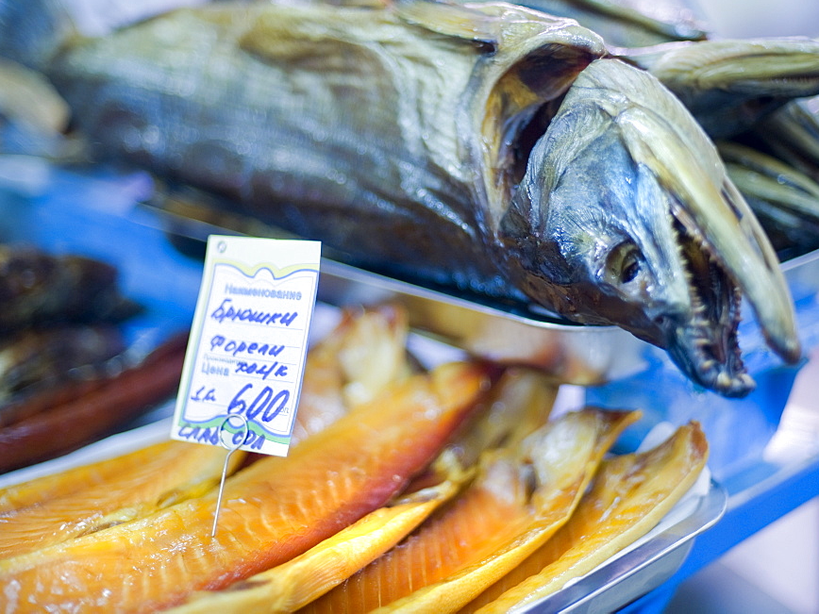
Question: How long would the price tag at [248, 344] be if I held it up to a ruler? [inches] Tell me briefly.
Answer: Probably 3.1 inches.

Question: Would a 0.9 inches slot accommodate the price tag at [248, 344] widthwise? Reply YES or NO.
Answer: NO.

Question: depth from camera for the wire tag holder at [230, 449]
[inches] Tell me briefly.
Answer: Roughly 11.9 inches.

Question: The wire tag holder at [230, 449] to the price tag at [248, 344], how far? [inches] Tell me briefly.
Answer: 1.5 inches or so.

